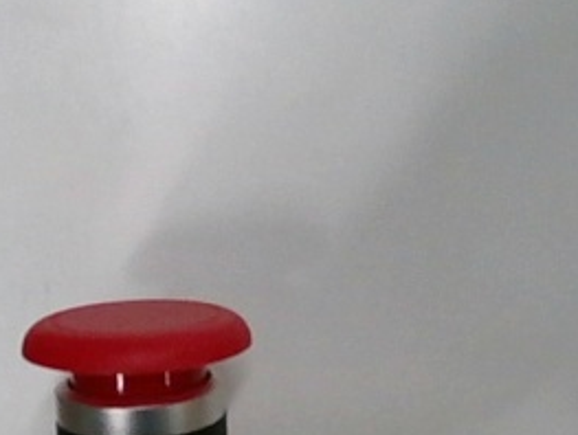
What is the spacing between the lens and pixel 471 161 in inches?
7.75

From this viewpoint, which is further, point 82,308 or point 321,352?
point 321,352

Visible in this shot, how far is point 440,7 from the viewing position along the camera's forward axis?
19.6 centimetres

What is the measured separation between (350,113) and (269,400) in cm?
6.8

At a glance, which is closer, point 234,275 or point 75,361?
point 75,361

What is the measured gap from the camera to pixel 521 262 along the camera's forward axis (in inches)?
7.81

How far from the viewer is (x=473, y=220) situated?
0.647ft

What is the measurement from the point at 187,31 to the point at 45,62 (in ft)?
0.108

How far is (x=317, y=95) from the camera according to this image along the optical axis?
194 millimetres

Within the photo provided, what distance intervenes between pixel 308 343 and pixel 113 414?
7.5 cm

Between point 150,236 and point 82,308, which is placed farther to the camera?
point 150,236

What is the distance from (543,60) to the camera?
197 millimetres

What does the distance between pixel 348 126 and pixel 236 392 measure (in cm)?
6.6

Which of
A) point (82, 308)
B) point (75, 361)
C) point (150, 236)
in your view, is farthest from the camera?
point (150, 236)

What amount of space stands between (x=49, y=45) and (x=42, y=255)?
1.87 inches

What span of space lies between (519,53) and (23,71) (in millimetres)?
111

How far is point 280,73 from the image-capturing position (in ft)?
0.634

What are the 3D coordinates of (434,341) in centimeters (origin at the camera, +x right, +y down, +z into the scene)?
(3.3, 2.9, 19.8)

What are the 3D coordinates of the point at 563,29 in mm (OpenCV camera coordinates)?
(60, -41, 198)

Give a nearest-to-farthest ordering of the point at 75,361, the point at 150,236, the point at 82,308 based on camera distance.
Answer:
1. the point at 75,361
2. the point at 82,308
3. the point at 150,236

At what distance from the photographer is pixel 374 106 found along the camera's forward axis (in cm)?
19.5

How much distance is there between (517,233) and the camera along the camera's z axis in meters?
0.198

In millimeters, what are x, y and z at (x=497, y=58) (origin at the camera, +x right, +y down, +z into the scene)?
(46, -35, 197)
